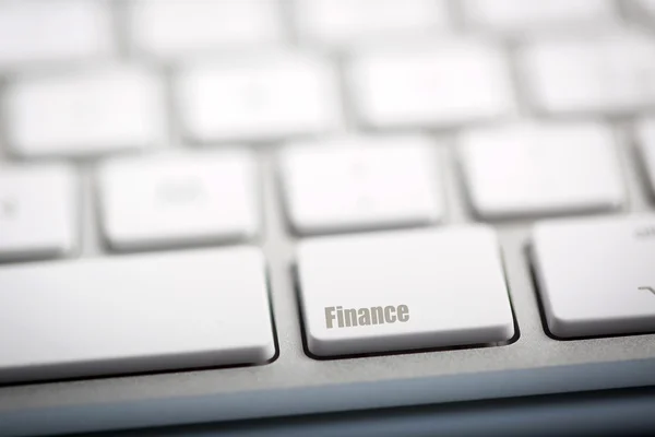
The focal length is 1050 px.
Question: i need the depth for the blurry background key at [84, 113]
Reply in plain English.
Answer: The depth of the blurry background key at [84, 113] is 10.9 cm.

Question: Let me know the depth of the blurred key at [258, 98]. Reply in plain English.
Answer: The z-distance from the camera to the blurred key at [258, 98] is 11.0 cm.

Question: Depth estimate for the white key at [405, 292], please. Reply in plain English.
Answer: Measured from the camera, the white key at [405, 292] is 9.8 cm away.

